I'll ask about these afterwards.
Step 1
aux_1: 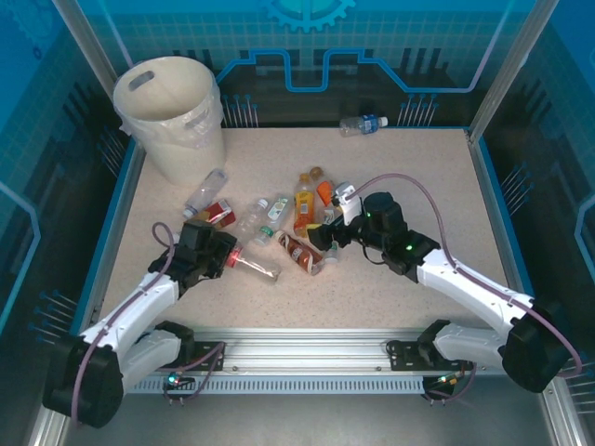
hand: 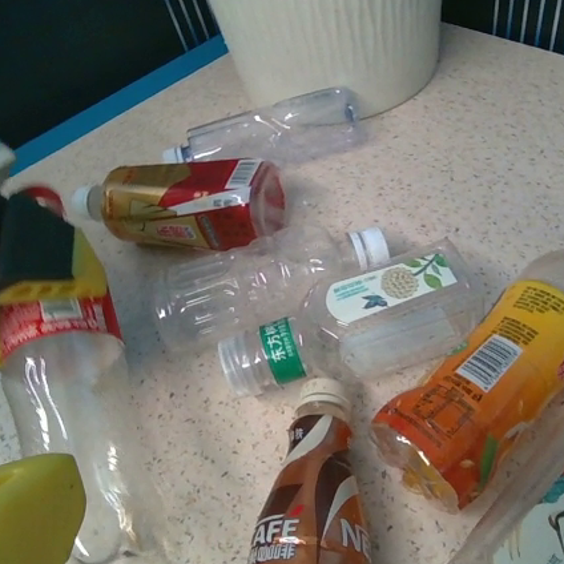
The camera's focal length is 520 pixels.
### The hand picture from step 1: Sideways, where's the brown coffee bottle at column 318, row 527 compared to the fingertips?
left: 0.7 centimeters

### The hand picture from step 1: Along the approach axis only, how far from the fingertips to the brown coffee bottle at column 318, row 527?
9.5 centimeters

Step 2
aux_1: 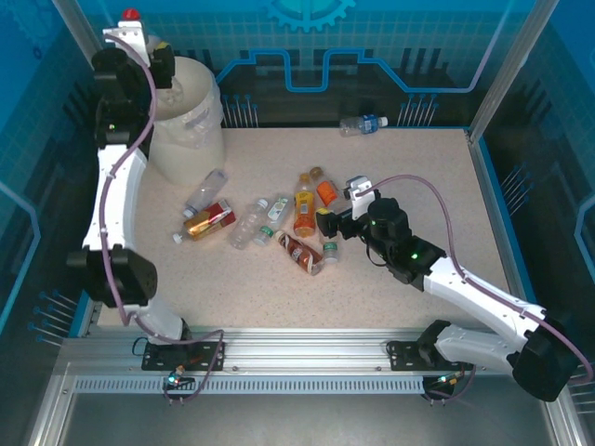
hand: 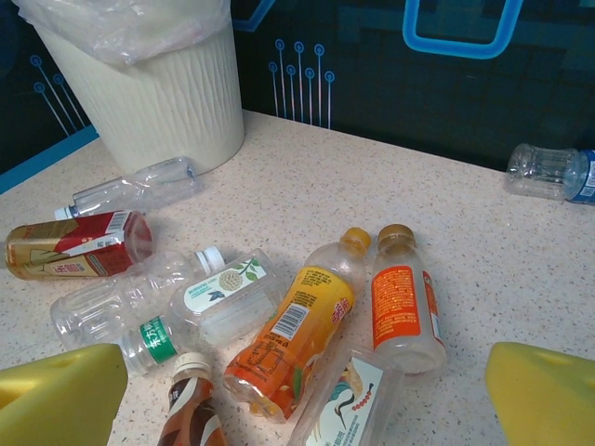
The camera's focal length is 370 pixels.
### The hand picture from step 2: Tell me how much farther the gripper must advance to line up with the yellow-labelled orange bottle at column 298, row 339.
15.3 centimeters

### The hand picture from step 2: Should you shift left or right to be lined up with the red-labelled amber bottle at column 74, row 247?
left

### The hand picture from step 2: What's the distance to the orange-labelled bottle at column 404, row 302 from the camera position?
30.6 centimeters

